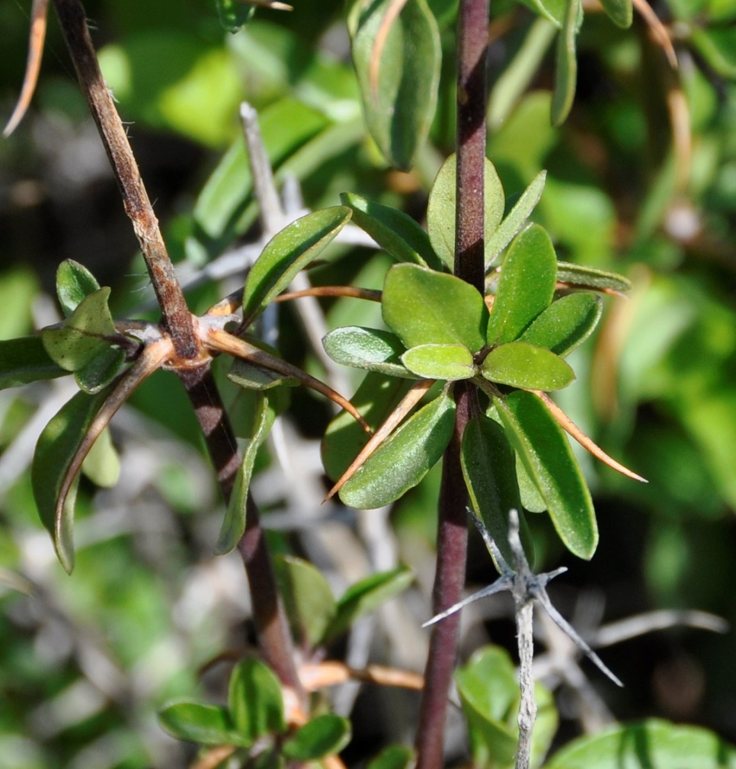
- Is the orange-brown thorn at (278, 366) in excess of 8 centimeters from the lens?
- Yes.
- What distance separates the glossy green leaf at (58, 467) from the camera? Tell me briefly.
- About 18.5 centimeters from the camera.
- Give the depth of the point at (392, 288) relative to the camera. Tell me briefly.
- About 16.7 centimeters from the camera.
